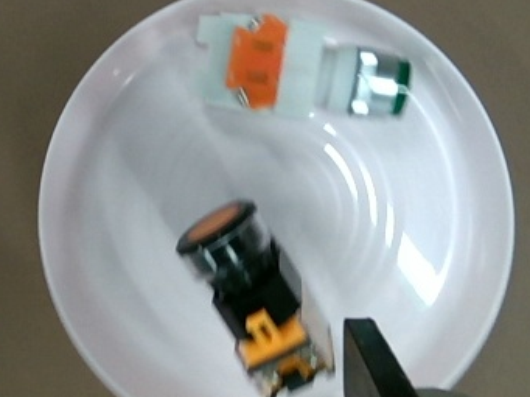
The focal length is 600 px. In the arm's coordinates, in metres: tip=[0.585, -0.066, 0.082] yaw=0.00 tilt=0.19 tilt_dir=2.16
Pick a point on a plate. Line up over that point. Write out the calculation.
Plate: at (390, 209)
Where the gripper would land: (191, 280)
Error right in the picture ≈ 0.078 m
Error up in the picture ≈ 0.021 m
Picture right, in the arm's axes = (cos(yaw), sin(yaw)) = (cos(0.00), sin(0.00)) = (1.000, 0.000)
Picture up, in the arm's axes = (-sin(yaw), cos(yaw)) = (0.000, 1.000)
Move = error right · picture right + error up · picture up = 0.078 · (1.000, 0.000) + 0.021 · (0.000, 1.000) = (0.078, 0.021) m
Target = tip + move = (0.585, -0.066) + (0.078, 0.021) = (0.663, -0.045) m
Length of the move = √(0.078² + 0.021²) = 0.081 m
Lined up to begin with (within 0.02 m)? 0.081 ≥ 0.02, so no
